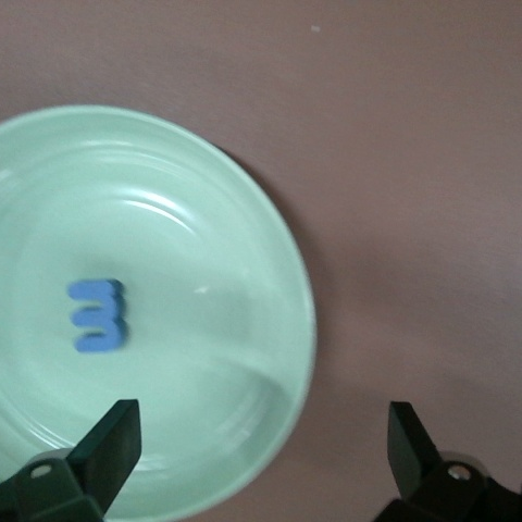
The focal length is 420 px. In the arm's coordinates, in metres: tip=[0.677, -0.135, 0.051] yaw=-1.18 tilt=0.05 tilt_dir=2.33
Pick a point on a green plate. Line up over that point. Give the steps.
Green plate: at (67, 195)
Where the gripper would land: (272, 386)
Gap right in the image ≈ -0.101 m
Gap up in the image ≈ 0.094 m
Image right, in the arm's axes = (cos(yaw), sin(yaw)) = (cos(-1.18), sin(-1.18)) = (0.381, -0.925)
Image up, in the arm's axes = (-sin(yaw), cos(yaw)) = (0.925, 0.381)
Move = gap right × image right + gap up × image up = -0.101 × (0.381, -0.925) + 0.094 × (0.925, 0.381) = (0.048, 0.129) m
Goal = tip + move = (0.677, -0.135) + (0.048, 0.129) = (0.725, -0.006) m
Distance to move = √(0.048² + 0.129²) = 0.138 m
Lined up to begin with (within 0.02 m)? 0.138 ≥ 0.02, so no
